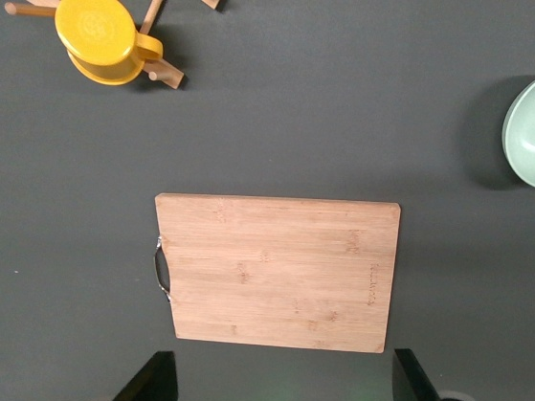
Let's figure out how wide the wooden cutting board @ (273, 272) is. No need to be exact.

Roughly 32 centimeters

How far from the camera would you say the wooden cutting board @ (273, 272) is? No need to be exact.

Roughly 53 centimeters

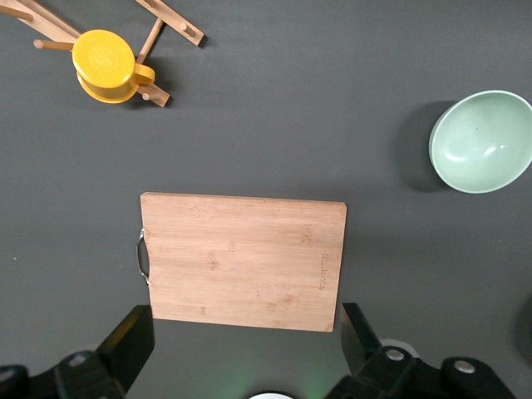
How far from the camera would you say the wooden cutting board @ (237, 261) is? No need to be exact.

Roughly 54 centimeters

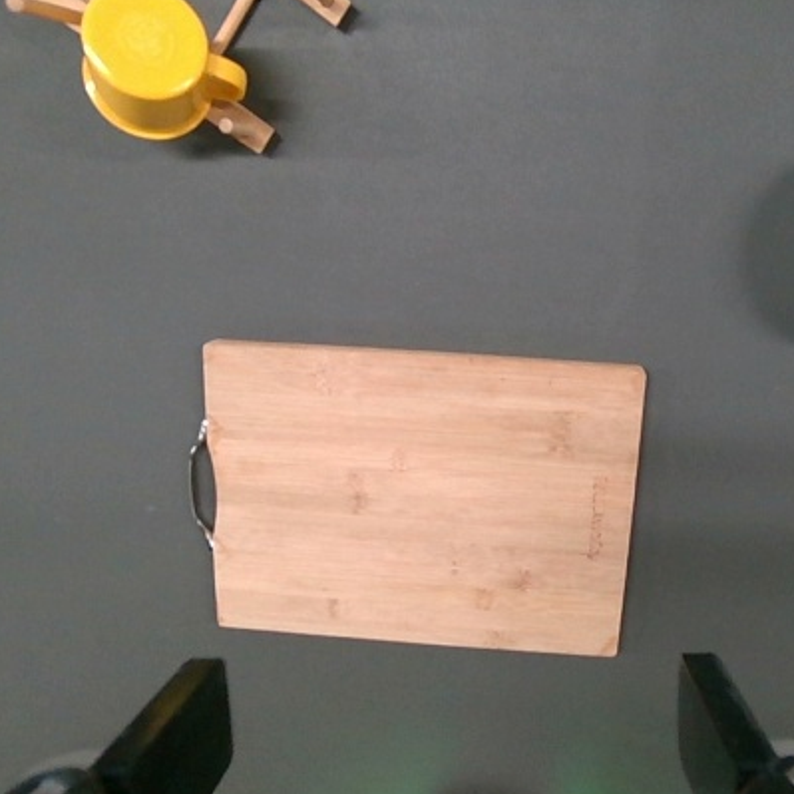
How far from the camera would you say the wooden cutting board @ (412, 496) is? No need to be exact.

Roughly 60 centimeters

